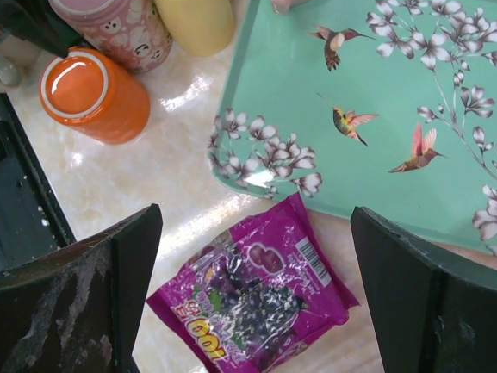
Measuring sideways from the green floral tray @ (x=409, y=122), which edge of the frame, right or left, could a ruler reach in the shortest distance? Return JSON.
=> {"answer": "right"}
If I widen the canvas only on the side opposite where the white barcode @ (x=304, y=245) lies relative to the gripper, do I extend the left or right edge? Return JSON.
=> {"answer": "left"}
